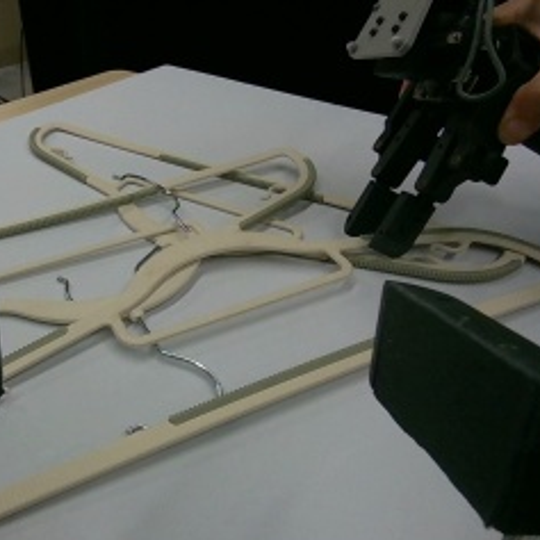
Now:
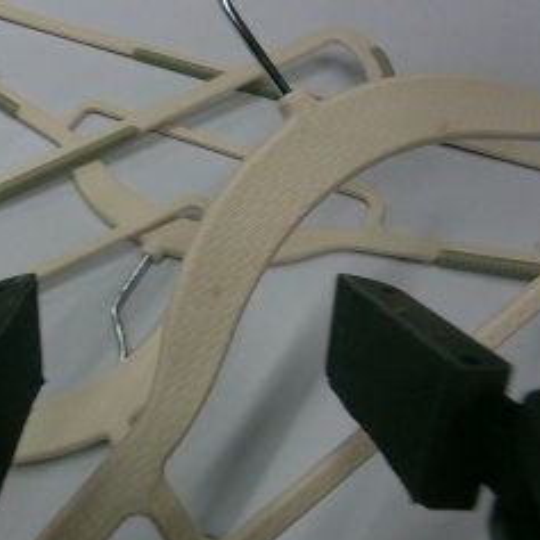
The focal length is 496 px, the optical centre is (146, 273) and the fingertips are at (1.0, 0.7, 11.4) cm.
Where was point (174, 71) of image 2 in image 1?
[181, 166]
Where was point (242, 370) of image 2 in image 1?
[193, 297]
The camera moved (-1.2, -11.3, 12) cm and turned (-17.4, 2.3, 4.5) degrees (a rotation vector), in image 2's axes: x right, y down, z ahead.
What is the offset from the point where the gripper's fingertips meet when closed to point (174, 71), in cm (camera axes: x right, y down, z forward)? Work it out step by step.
In image 1: (181, 166)
Lens distortion: small
Without the rotation = (181, 166) rotated by (17.4, -2.3, -4.5) degrees = (148, -10)
Parallax in y = -10 - 71 = -81 px
Pixels from centre = -10 - 273 = -283 px
Depth = (focal length · move down - pixels from centre · move ahead) / parallax = (496 · (-11.3) - (-283) · 12) / (-81) = (-5604.8 - (-3396)) / (-81) = -2208.8 / (-81) = 27.3 cm
Right of the camera = (x - centre x) · depth / focal length = (174 - 146) · 27.3 / 496 = 1.5 cm
Down from the camera = (y - centre y) · depth / focal length = (71 - 273) · 27.3 / 496 = -11.1 cm
Offset = (right, down, depth) - fingertips = (1.5, -11.1, 27.3) - (1.0, 0.7, 11.4) = (0.5, -11.8, 15.9) cm
Would closing now pinch that exact spot? no
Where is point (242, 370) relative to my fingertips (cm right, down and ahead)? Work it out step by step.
In image 1: (193, 297)
Lens distortion: small
Without the rotation = (193, 297) rotated by (17.4, -2.3, -4.5) degrees = (170, 141)
Parallax in y = 141 - 370 = -229 px
Pixels from centre = 141 - 273 = -132 px
Depth = (focal length · move down - pixels from centre · move ahead) / parallax = (496 · (-11.3) - (-132) · 12) / (-229) = (-5604.8 - (-1584)) / (-229) = -4020.8 / (-229) = 17.6 cm
Right of the camera = (x - centre x) · depth / focal length = (242 - 146) · 17.6 / 496 = 3.4 cm
Down from the camera = (y - centre y) · depth / focal length = (370 - 273) · 17.6 / 496 = 3.4 cm
Offset = (right, down, depth) - fingertips = (3.4, 3.4, 17.6) - (1.0, 0.7, 11.4) = (2.4, 2.7, 6.2) cm
Would closing now pinch that exact spot? no
